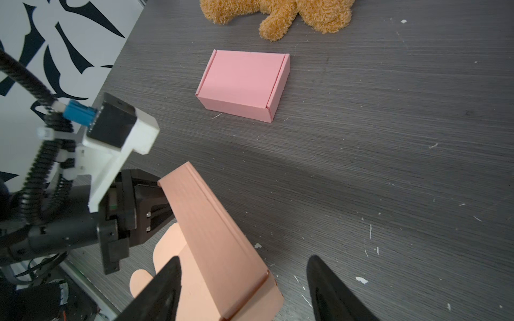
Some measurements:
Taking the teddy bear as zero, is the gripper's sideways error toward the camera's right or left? left
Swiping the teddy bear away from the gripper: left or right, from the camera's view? right
